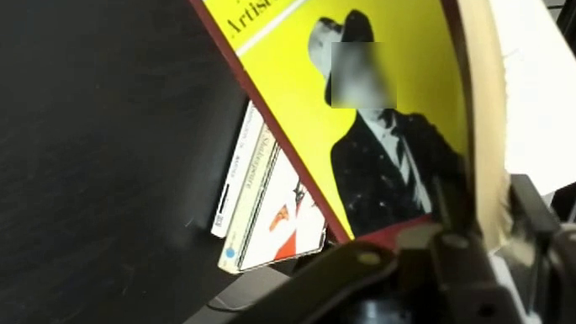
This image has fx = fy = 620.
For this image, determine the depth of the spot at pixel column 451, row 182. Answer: 15.6 cm
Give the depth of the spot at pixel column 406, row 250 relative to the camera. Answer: 13.1 cm
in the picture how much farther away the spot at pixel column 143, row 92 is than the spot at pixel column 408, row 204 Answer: 12.1 cm
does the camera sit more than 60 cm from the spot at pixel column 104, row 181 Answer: No
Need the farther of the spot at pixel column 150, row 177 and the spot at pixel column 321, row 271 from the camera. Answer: The spot at pixel column 150, row 177
